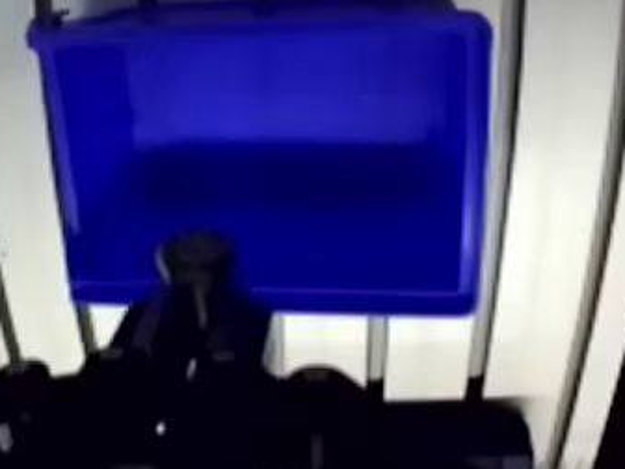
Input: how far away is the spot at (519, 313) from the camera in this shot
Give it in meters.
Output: The spot at (519, 313) sits about 0.324 m away.
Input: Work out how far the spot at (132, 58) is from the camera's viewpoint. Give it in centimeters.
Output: Its depth is about 29.0 cm.
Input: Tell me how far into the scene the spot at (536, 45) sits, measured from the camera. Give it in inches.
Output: 10.7 in.
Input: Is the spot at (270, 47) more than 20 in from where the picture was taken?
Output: nope
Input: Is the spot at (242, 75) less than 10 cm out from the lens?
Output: nope
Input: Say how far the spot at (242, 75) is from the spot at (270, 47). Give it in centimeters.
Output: It's about 1.7 cm.
